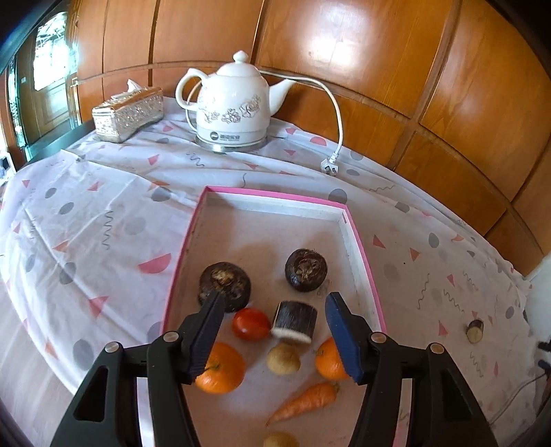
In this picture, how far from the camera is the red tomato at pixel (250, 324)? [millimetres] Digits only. 158
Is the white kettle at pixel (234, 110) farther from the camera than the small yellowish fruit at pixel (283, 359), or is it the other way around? white kettle
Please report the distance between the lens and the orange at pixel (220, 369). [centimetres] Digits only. 12.0
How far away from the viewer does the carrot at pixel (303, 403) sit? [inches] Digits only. 5.0
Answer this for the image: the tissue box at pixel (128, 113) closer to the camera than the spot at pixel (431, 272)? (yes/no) No.
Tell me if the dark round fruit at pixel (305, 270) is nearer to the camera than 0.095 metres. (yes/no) No.
